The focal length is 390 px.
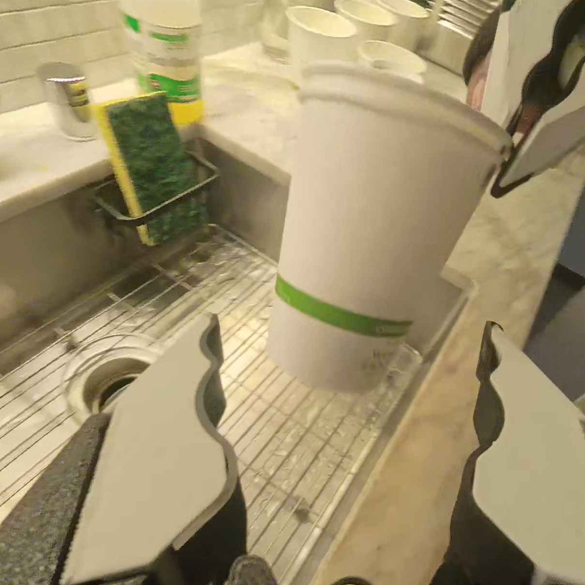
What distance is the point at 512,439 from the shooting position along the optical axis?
0.07 m

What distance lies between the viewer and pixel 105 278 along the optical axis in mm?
583

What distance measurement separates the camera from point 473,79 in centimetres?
19.3

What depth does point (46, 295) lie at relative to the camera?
1.706ft

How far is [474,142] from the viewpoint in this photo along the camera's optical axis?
0.13 m

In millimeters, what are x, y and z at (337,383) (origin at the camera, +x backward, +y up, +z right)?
(-171, -43, 22)

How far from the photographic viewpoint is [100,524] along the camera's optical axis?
0.214 ft

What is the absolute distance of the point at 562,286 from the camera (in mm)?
1846

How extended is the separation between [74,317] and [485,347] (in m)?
0.55

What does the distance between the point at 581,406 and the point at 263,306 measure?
0.45 meters

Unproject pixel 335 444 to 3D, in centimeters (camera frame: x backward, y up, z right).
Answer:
(-46.3, -19.7, 5.7)

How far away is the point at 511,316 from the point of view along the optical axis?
0.41m

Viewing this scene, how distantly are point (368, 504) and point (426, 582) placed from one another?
63mm

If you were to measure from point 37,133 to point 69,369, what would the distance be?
0.26 meters

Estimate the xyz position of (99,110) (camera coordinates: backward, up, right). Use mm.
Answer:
(-471, 174, -189)

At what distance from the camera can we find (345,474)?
0.43 metres
